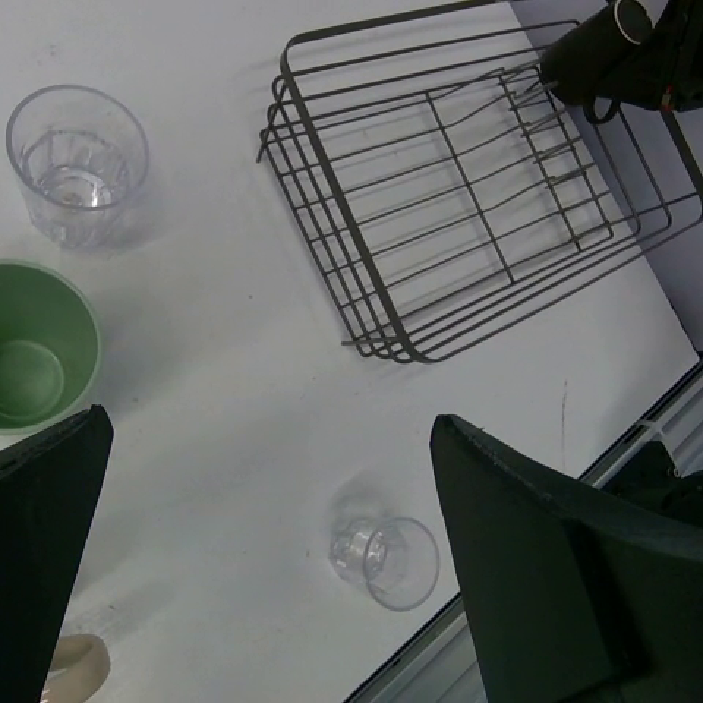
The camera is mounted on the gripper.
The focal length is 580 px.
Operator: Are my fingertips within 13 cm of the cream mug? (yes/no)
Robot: no
